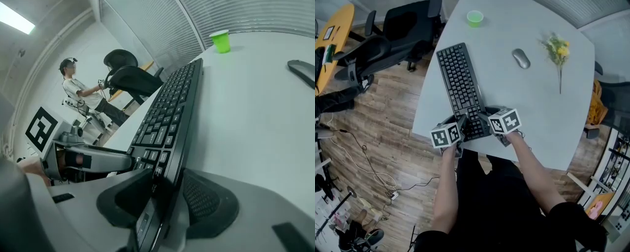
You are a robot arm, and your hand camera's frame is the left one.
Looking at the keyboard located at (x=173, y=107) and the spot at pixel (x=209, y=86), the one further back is the spot at pixel (x=209, y=86).
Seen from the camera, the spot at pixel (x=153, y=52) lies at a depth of 125 centimetres.
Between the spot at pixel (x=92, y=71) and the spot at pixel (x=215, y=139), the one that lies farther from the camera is the spot at pixel (x=92, y=71).
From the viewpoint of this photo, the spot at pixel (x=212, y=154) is 11 centimetres away.
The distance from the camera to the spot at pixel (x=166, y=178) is 11 centimetres.
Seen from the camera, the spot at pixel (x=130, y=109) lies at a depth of 262 centimetres.
